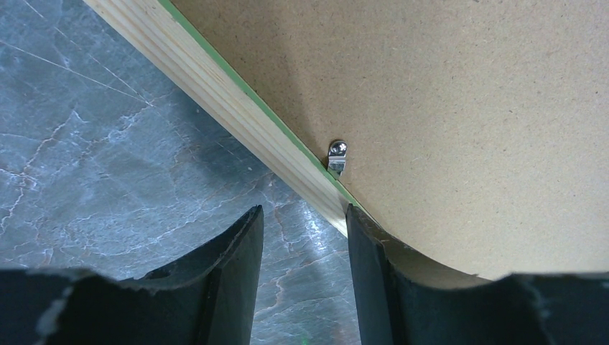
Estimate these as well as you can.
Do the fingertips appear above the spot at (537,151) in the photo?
No.
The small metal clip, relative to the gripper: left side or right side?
Right.
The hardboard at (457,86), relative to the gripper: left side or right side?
Right.
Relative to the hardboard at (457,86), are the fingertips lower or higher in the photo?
Lower.
